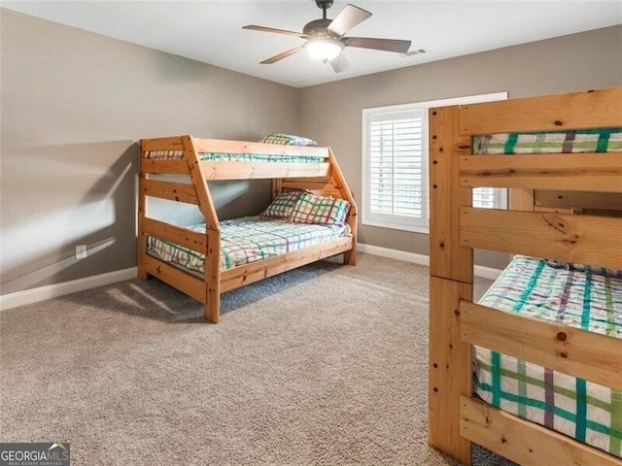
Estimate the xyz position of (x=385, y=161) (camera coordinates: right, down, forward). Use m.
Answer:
(0.95, -0.92, 4.55)

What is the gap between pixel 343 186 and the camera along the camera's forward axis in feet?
13.9

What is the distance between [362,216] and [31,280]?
11.9 ft

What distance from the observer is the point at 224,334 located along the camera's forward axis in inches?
98.4

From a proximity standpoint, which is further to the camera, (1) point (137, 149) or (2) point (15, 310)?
(1) point (137, 149)

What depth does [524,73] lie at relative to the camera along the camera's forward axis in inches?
135

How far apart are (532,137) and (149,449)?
73.3 inches

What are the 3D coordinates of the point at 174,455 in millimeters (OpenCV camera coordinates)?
(-554, 905, 1442)

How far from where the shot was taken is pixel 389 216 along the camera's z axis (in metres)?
4.58

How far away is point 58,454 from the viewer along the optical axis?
1.46 m

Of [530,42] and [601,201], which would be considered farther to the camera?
[530,42]

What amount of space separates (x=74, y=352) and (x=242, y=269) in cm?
122

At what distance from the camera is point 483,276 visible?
3846 mm

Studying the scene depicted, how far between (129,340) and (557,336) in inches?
94.7

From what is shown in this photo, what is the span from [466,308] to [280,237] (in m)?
2.28

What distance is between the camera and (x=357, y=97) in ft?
15.4

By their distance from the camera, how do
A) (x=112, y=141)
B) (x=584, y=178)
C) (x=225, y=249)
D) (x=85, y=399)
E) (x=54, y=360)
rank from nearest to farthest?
(x=584, y=178) → (x=85, y=399) → (x=54, y=360) → (x=225, y=249) → (x=112, y=141)

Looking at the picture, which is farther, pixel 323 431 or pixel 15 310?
pixel 15 310

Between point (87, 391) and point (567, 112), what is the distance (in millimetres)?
2398

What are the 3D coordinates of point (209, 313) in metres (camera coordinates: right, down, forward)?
(-0.77, 0.61, 2.70)

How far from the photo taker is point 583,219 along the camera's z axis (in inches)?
41.3

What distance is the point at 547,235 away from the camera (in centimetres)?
110

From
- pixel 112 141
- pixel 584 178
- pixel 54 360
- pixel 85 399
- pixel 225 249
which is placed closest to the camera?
pixel 584 178
